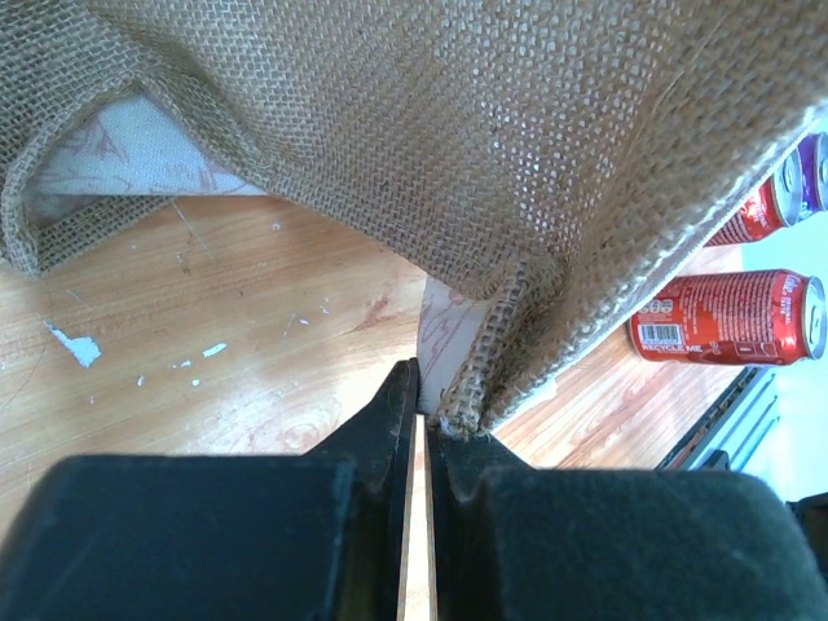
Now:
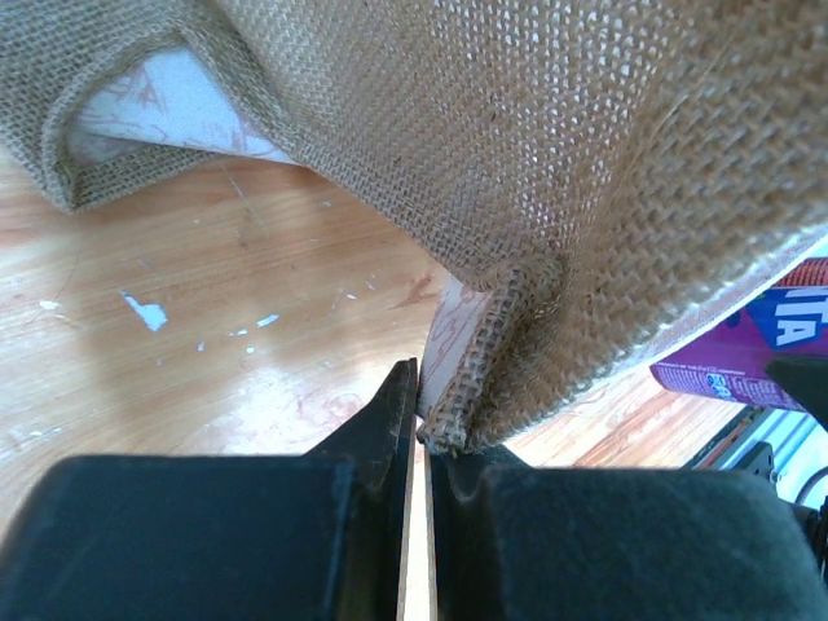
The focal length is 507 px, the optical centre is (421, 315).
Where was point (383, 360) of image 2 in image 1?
[340, 386]
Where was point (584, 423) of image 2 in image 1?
[547, 441]
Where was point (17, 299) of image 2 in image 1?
out of view
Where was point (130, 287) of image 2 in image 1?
[57, 320]
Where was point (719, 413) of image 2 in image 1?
[677, 424]
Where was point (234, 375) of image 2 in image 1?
[178, 410]
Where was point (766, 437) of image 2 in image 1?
[722, 446]
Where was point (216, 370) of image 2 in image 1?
[158, 406]
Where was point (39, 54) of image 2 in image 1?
out of view
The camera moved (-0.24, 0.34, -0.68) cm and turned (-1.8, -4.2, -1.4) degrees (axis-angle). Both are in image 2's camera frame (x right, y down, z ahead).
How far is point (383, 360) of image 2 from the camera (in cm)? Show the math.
Match in image 1: (340, 386)
Lens distortion: small
Corrected for the turn = (340, 386) rotated by (1.8, 4.2, 1.4) degrees = (376, 368)
Shift in y = 368 − 360 = 8 px, too small to triangulate
Estimated depth ≈ 22.9 cm
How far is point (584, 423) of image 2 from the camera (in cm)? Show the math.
Match in image 1: (547, 441)
Lens distortion: small
Corrected for the turn = (547, 441) rotated by (1.8, 4.2, 1.4) degrees = (583, 430)
Shift in y = 430 − 423 = 7 px, too small to triangulate
Estimated depth ≈ 32.0 cm
